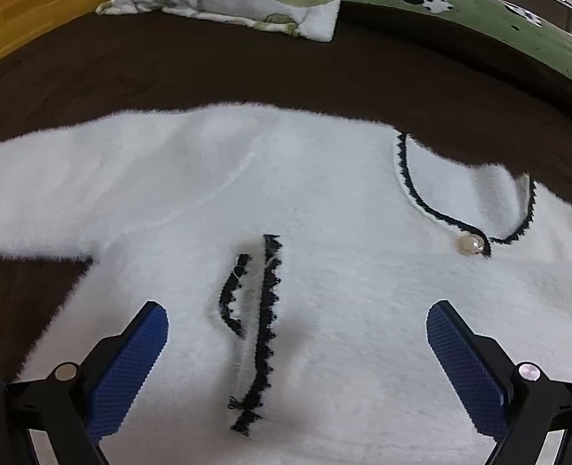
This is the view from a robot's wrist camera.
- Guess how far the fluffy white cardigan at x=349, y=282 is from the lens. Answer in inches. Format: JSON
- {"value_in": 7.7}
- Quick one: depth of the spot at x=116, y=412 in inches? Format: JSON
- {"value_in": 2.7}
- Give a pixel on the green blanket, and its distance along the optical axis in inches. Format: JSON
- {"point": [480, 15], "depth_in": 16.7}
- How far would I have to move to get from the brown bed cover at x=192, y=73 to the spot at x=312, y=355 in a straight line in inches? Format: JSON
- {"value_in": 15.0}
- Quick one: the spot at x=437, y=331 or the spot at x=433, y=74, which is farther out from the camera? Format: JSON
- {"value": "spot at x=433, y=74"}
